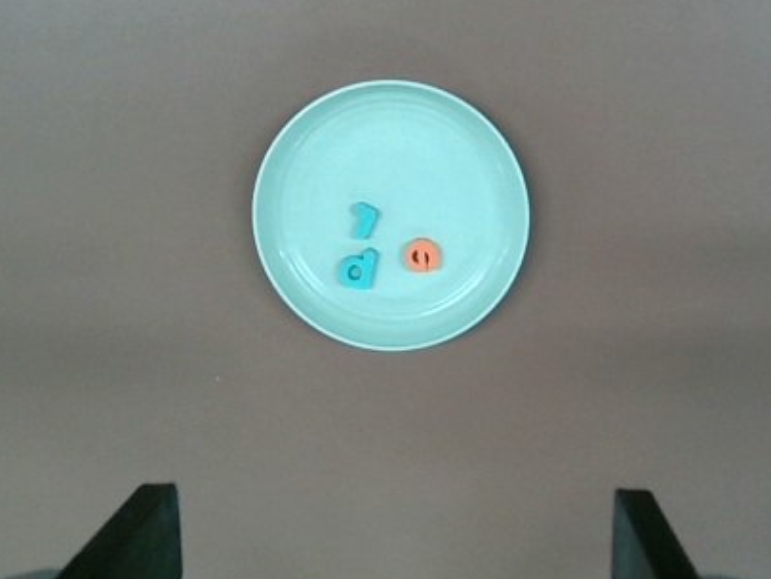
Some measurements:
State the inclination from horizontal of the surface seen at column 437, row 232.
2 deg.
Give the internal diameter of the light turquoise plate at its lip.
187 millimetres.
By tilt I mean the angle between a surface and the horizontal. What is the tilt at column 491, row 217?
21 deg.
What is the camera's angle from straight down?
18 deg.
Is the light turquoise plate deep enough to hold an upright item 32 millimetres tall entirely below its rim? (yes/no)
No.
